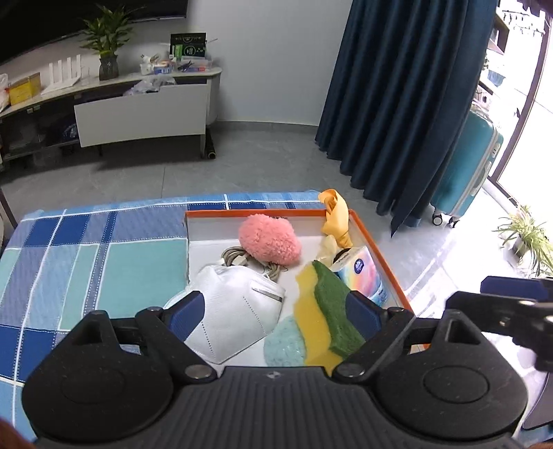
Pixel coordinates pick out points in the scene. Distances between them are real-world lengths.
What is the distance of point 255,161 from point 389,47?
0.88 metres

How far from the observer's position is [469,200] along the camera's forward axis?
41.09 inches

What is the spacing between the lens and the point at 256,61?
48.21 inches

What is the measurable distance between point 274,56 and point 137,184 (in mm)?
1026

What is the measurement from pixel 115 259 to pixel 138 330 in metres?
0.24

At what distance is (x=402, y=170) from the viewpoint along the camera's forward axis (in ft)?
3.15

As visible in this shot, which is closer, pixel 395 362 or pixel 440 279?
pixel 395 362

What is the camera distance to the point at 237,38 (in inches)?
43.04

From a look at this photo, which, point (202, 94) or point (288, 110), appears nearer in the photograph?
point (202, 94)

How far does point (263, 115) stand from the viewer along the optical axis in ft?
4.92

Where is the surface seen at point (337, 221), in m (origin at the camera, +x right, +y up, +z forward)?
(0.077, 0.020, 0.323)

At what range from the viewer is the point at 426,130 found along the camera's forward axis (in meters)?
0.83

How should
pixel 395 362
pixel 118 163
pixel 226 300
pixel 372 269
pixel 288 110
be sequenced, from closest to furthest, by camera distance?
1. pixel 395 362
2. pixel 226 300
3. pixel 372 269
4. pixel 118 163
5. pixel 288 110

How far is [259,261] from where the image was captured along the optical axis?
0.29 meters

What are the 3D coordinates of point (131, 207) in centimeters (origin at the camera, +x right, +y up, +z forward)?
(-22.2, 4.5, 34.7)

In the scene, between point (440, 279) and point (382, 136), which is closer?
point (440, 279)

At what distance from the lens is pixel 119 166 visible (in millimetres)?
1075

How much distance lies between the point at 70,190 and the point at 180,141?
66.3 centimetres

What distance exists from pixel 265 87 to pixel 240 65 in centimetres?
21.3

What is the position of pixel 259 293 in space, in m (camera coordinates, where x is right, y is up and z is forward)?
(-0.016, -0.052, 0.233)

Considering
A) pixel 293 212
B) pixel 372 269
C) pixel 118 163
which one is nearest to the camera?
pixel 372 269

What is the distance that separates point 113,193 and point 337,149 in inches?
46.19

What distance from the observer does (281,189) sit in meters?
1.14
